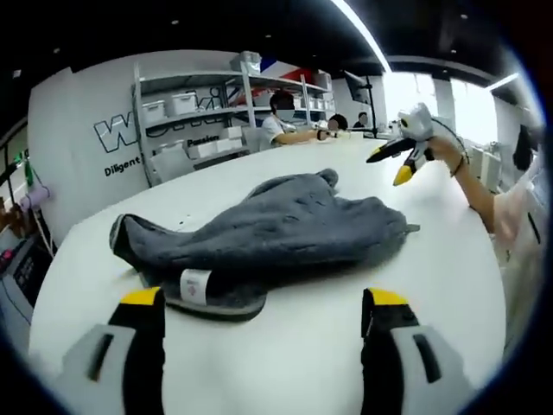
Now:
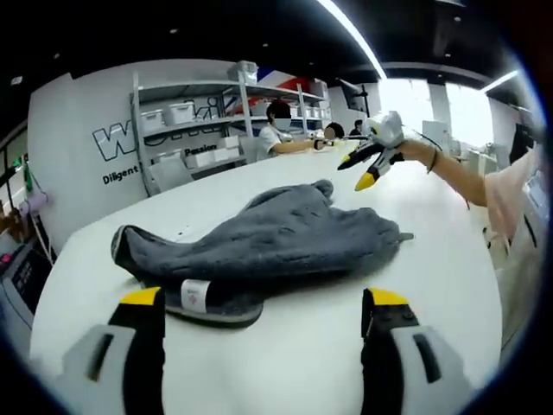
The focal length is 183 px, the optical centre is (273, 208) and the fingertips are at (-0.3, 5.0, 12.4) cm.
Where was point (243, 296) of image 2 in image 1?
[245, 287]
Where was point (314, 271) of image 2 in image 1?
[321, 261]
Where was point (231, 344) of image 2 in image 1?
[231, 338]
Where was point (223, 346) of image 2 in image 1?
[223, 340]
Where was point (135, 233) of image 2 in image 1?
[134, 222]
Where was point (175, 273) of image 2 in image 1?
[175, 263]
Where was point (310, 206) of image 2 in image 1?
[315, 194]
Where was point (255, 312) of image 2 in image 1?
[258, 304]
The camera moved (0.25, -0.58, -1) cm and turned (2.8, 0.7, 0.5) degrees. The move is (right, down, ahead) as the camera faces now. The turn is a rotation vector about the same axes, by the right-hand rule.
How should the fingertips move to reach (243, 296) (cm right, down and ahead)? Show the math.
Same point in image 1: (245, 287)
Lens distortion: small
With the camera's turn undone = (245, 287) rotated by (-2.8, -0.7, -0.5) degrees = (243, 298)
Disparity in y = 298 - 296 = 2 px, too small to triangulate
Depth by eye ≈ 18.5 cm
Right of the camera ≈ -3.4 cm
Down from the camera ≈ 9.9 cm
Offset = (right, down, depth) - fingertips = (-3.4, 9.9, 18.5) - (-0.3, 5.0, 12.4) = (-3.1, 4.9, 6.1) cm
Would closing now pinch that exact spot? no
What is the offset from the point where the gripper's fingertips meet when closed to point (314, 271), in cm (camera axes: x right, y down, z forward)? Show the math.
Same point in image 1: (321, 261)
Lens distortion: small
With the camera's turn undone = (321, 261) rotated by (-2.8, -0.7, -0.5) degrees = (320, 270)
Disparity in x = 320 - 314 = 6 px, too small to triangulate
Depth by eye ≈ 20.2 cm
Right of the camera ≈ 4.8 cm
Down from the camera ≈ 7.4 cm
Offset = (right, down, depth) - fingertips = (4.8, 7.4, 20.2) - (-0.3, 5.0, 12.4) = (5.1, 2.4, 7.8) cm
Would closing now pinch that exact spot? no
